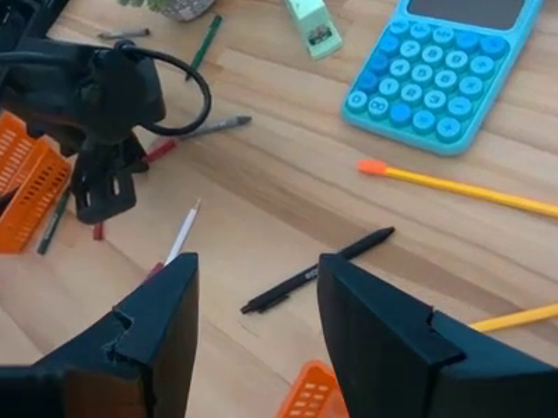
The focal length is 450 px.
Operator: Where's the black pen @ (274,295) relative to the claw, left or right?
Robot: Right.
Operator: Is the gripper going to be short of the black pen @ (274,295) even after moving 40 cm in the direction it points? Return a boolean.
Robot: False
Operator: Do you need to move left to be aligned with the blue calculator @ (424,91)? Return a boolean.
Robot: False
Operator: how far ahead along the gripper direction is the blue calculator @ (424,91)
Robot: Approximately 285 mm.
